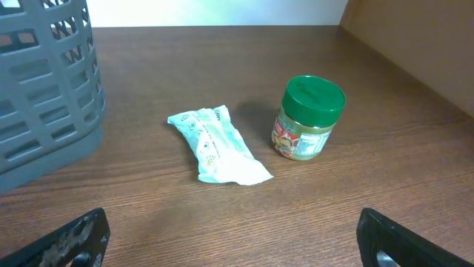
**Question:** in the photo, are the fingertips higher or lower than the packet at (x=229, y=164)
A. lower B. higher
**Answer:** A.

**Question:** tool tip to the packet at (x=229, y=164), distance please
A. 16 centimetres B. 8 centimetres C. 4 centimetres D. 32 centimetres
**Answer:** A.

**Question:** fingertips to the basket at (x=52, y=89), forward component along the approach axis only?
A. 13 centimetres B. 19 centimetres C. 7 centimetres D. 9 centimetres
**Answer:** A.

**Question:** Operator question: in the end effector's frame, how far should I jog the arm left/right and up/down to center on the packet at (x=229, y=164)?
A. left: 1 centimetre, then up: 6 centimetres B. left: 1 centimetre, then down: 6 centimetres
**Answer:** B.

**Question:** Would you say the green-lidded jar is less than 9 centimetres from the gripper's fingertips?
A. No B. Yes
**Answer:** A.

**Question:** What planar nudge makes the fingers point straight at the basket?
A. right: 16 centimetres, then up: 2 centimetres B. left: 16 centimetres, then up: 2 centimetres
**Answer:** B.

